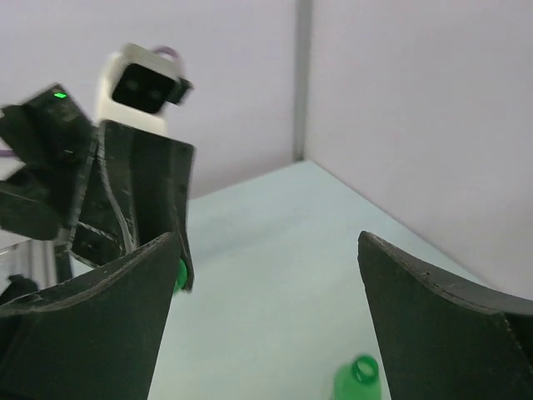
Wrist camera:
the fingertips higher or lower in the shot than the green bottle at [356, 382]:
higher
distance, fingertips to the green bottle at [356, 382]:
30.5 cm
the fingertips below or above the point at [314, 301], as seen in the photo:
above
